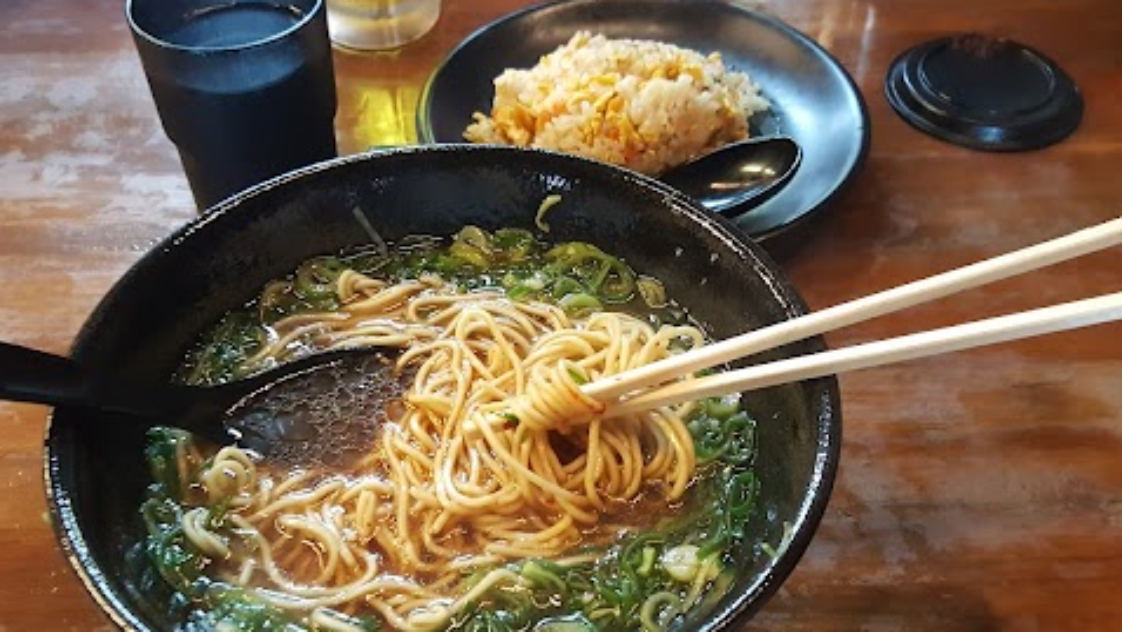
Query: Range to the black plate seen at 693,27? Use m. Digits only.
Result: 0.621
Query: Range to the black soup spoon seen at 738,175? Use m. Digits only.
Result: 0.537
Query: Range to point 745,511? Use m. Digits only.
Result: 0.412
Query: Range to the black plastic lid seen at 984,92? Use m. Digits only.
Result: 0.603
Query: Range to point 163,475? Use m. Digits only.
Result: 0.416
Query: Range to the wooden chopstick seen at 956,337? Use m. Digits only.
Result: 0.354
